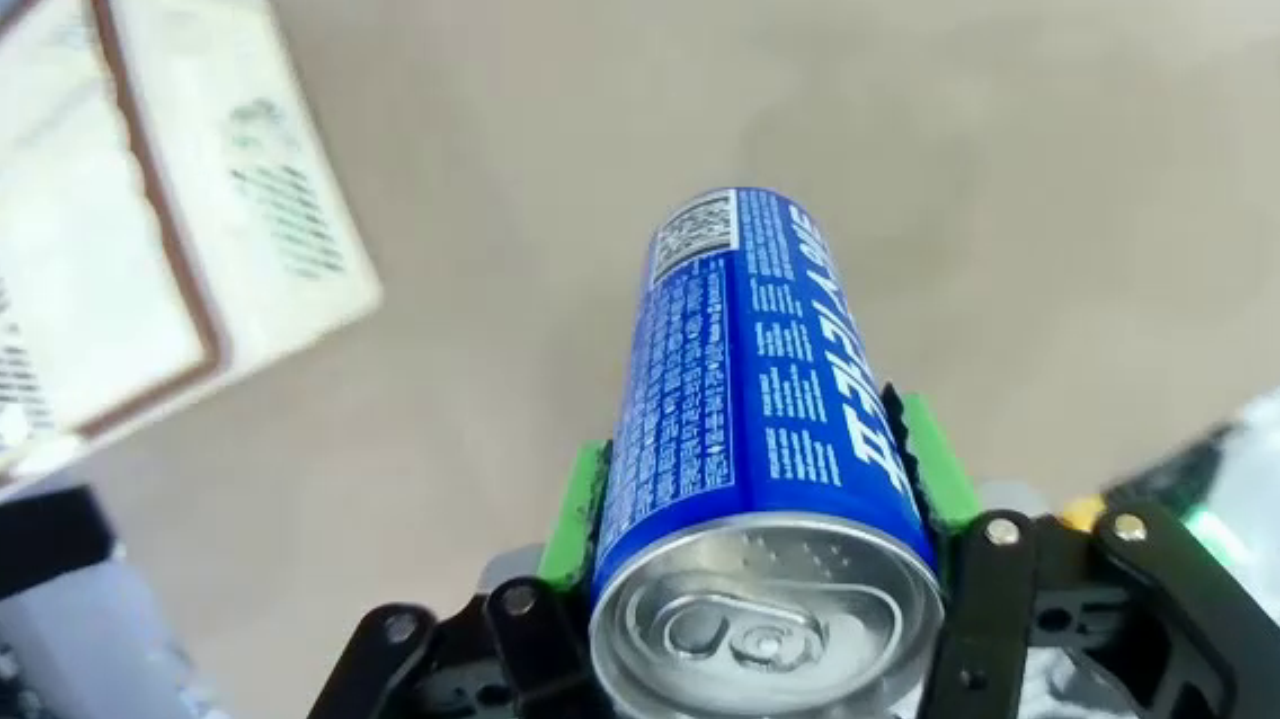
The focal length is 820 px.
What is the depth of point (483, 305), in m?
0.553
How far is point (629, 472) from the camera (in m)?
0.119
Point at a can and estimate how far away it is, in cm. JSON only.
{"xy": [765, 584], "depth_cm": 10.0}
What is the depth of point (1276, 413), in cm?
66.9
